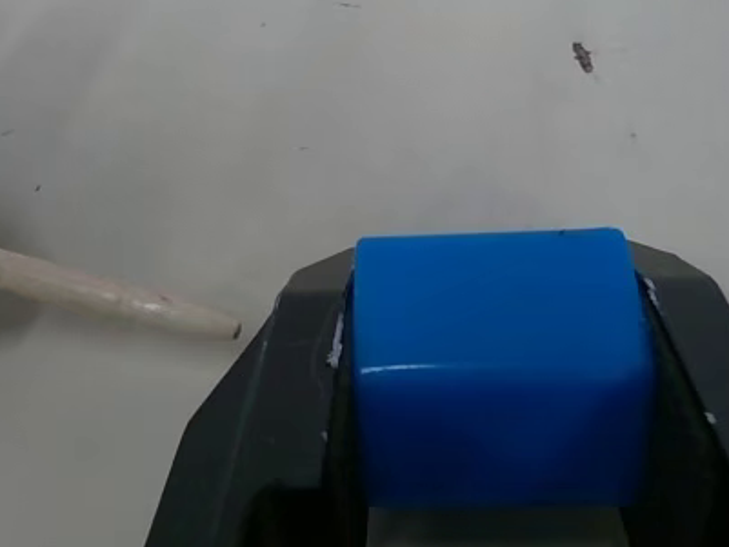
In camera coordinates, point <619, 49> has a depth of 4.9in.
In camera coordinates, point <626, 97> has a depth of 4.6in.
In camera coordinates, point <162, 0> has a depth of 5.8in.
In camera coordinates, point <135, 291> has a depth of 4.0in.
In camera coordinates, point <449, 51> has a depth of 5.1in.
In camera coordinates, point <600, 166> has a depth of 4.4in.
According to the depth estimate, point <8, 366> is 4.3in from the camera.
